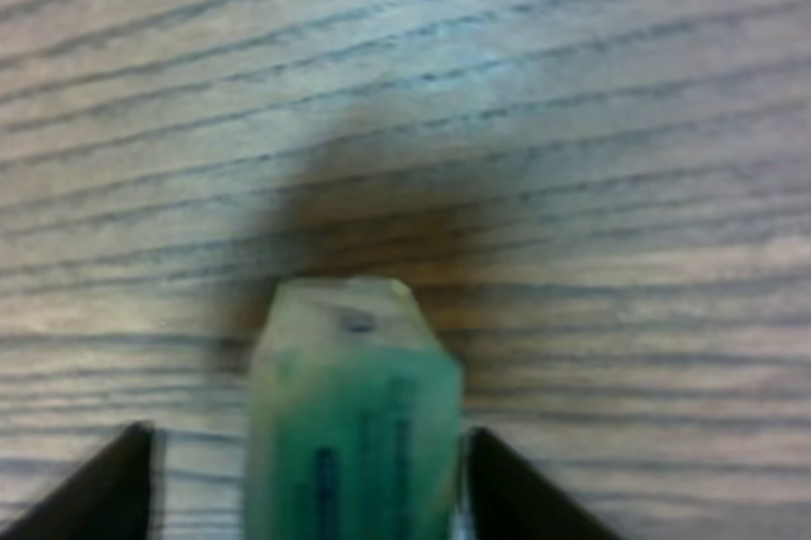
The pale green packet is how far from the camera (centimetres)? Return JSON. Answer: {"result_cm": 7.1}
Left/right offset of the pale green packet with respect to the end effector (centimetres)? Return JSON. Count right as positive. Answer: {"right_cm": 0.4}
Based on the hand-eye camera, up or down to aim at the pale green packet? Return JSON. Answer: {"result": "up"}
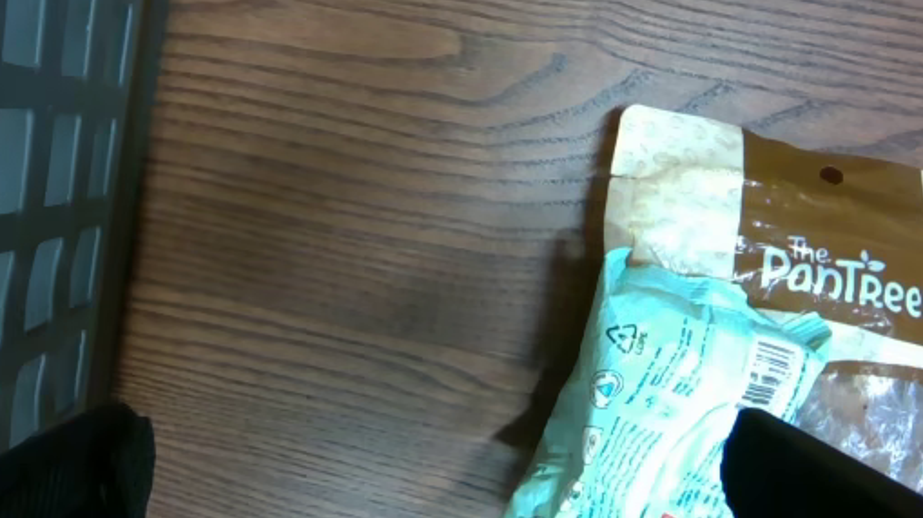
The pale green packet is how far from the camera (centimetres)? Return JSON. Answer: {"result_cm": 18.0}
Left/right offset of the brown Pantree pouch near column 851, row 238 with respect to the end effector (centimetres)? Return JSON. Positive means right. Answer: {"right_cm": 14.3}
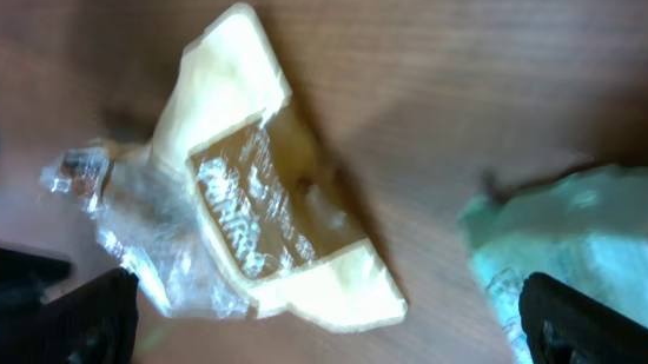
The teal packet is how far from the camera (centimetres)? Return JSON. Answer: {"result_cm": 10.0}
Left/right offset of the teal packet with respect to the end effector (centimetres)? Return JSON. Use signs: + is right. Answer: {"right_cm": 7.3}
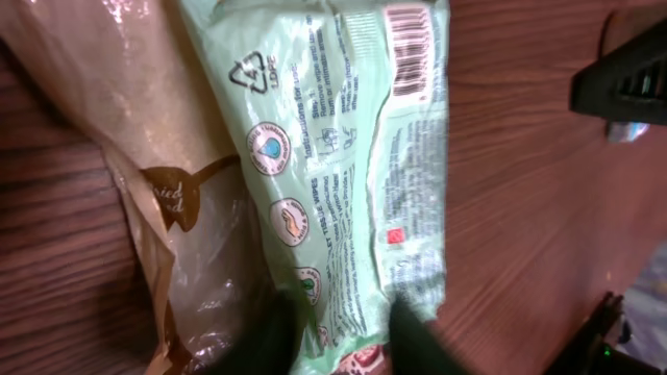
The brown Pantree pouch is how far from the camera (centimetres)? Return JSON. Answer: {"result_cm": 8.1}
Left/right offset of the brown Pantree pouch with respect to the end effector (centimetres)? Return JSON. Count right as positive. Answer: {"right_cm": -5.4}
